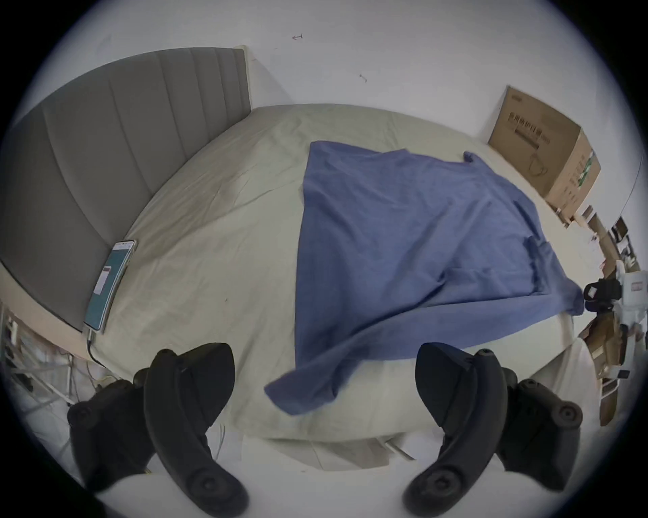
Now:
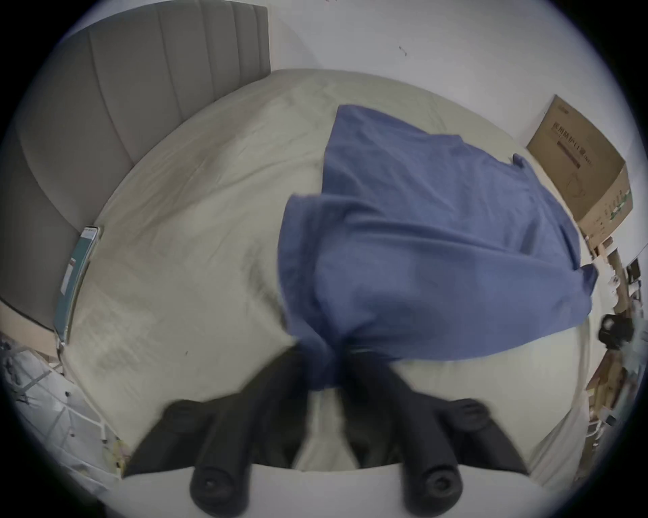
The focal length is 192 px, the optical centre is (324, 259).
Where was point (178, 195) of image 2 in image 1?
[206, 213]
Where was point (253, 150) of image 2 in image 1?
[255, 182]
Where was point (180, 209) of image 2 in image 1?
[210, 222]
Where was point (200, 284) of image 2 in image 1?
[235, 261]
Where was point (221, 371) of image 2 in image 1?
[253, 305]
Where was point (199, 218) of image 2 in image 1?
[227, 225]
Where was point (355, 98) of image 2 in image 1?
[323, 132]
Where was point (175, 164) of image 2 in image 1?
[195, 193]
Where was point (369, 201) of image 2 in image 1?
[334, 206]
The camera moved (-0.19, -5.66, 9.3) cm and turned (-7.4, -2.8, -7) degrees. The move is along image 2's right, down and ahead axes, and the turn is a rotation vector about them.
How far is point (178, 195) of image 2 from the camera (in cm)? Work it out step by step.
Match in image 1: (206, 213)
Lens distortion: too large to triangulate
Estimated depth ≈ 16.1 cm
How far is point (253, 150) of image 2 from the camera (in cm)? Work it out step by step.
Match in image 1: (255, 182)
Lens distortion: too large to triangulate
Estimated depth ≈ 19.8 cm
